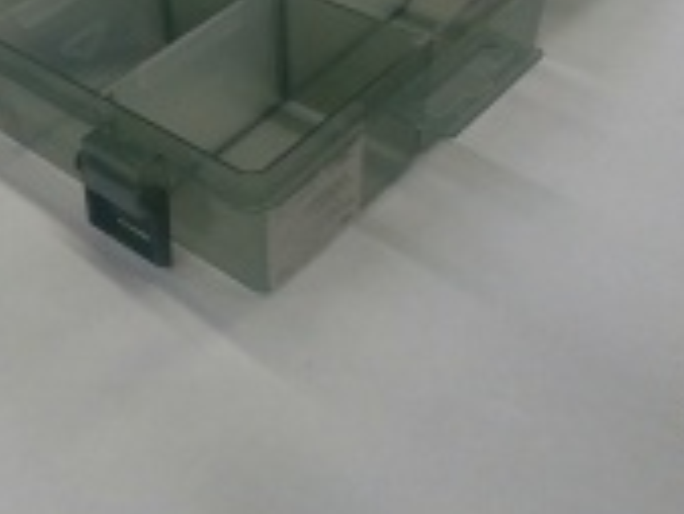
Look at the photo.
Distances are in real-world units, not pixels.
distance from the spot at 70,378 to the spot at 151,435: 2.5 centimeters
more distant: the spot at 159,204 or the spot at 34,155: the spot at 34,155
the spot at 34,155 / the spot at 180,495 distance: 12.1 centimeters
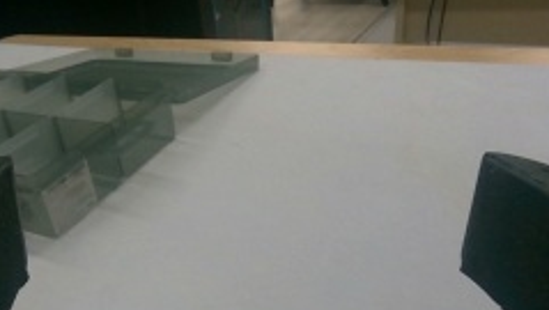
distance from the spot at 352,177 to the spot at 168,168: 11.4 centimeters
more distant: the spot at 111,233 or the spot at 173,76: the spot at 173,76
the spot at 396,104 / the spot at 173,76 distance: 19.9 centimeters
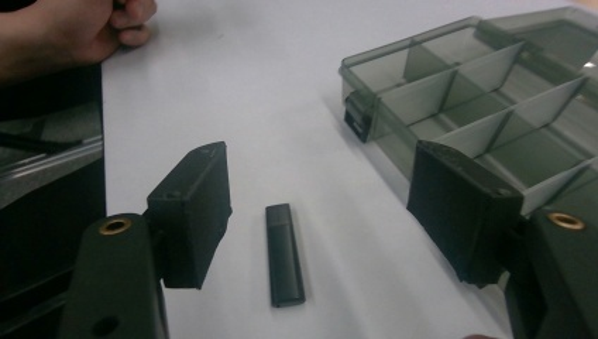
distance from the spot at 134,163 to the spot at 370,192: 18.1 centimeters
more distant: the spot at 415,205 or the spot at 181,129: the spot at 181,129
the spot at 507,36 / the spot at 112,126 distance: 33.3 centimeters
